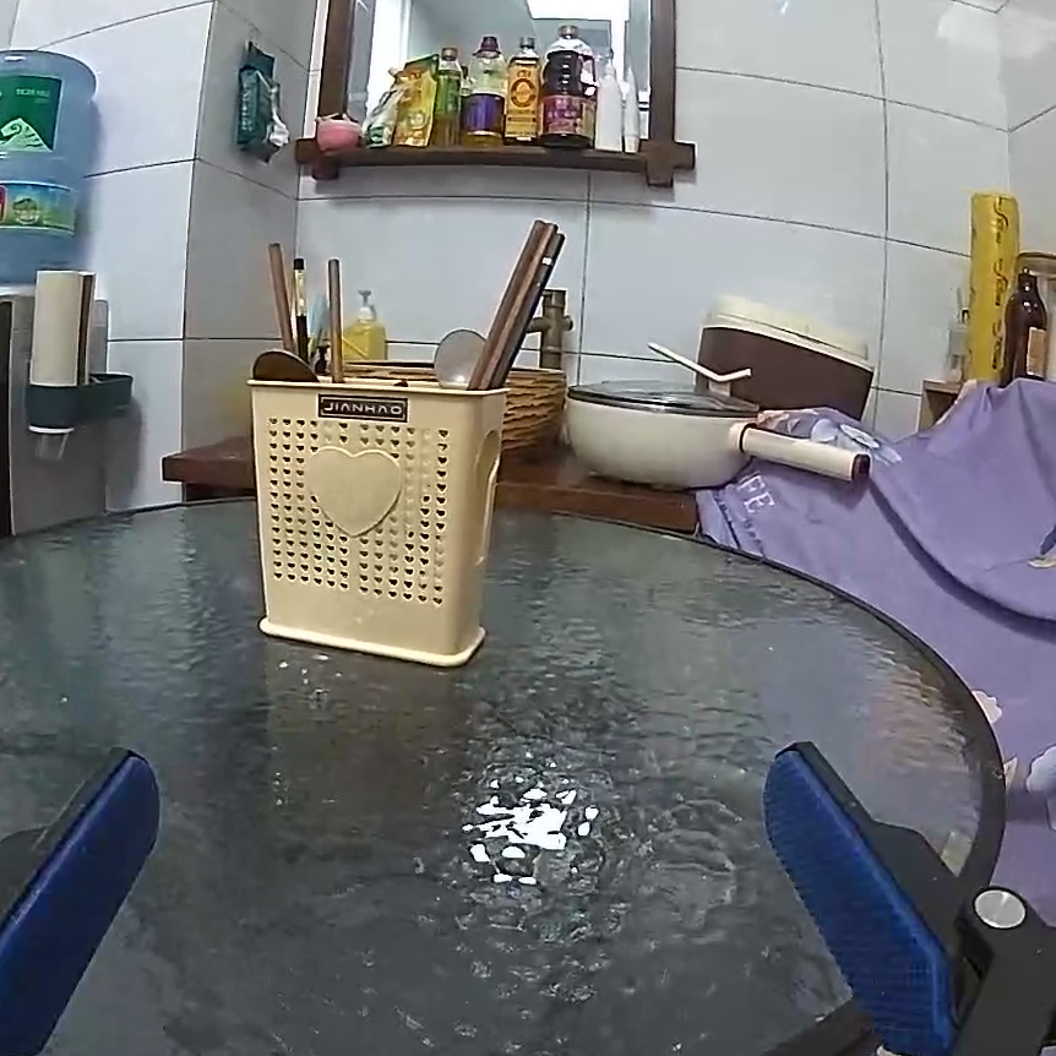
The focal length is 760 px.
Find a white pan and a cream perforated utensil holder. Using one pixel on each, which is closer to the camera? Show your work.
White pan: at (627, 434), depth ≈ 98.2 cm
Cream perforated utensil holder: at (375, 478), depth ≈ 41.1 cm
Depths: 41.1 < 98.2
Closer: cream perforated utensil holder
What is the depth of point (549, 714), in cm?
38.3
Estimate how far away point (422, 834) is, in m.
0.276
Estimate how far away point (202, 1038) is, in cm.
16.7
